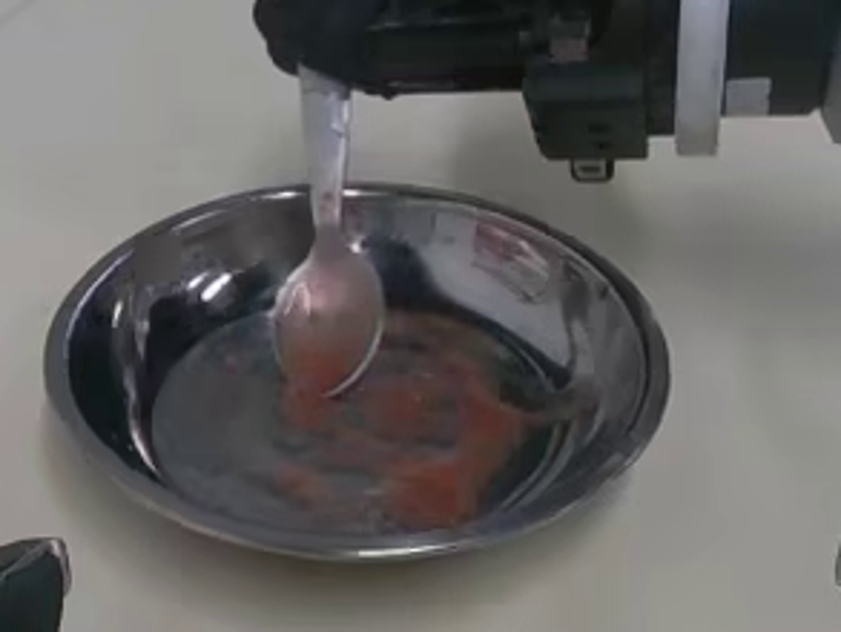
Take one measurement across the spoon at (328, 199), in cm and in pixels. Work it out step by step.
Actual size ≈ 8.1 cm
Edges: (328, 79), (328, 395)
Size in pixels = 395 − 79 = 316 px
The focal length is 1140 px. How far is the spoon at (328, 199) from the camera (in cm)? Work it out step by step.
Depth = focal length × actual size ÷ size in pixels = 1140 × 8.1 ÷ 316 = 29.2 cm
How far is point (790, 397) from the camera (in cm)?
28.0
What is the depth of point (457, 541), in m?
0.210
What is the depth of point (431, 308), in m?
0.292
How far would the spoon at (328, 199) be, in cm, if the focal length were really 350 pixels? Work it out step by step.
Depth = focal length × actual size ÷ size in pixels = 350 × 8.1 ÷ 316 = 9.0 cm
